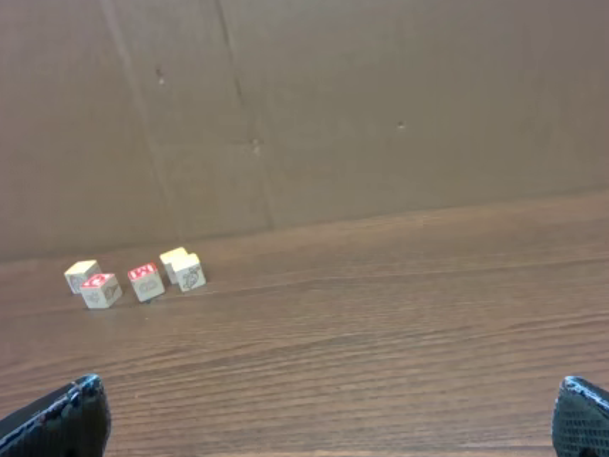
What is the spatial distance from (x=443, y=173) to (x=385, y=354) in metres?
0.298

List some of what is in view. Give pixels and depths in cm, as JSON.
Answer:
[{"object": "cardboard wall", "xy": [447, 94], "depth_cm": 54.7}]

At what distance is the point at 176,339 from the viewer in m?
0.459

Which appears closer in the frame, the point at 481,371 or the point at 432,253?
the point at 481,371

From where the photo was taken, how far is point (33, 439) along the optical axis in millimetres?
74

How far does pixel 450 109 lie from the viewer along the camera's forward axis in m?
0.554

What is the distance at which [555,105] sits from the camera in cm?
53.3

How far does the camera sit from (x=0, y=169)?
69.3 cm

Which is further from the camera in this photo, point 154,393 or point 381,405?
point 154,393

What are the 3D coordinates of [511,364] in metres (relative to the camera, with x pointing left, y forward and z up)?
(-0.156, 0.337, -0.102)

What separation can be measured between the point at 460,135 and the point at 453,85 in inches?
2.43

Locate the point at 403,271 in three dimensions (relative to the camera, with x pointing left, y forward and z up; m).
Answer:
(-0.106, 0.486, -0.046)

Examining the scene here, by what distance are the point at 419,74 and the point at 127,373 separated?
0.450 m

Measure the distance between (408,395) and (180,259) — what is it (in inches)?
12.79

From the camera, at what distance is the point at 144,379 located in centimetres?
41.3

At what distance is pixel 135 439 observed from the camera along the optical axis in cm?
35.1

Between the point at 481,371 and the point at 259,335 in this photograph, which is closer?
the point at 481,371

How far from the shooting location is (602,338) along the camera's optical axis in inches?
13.35
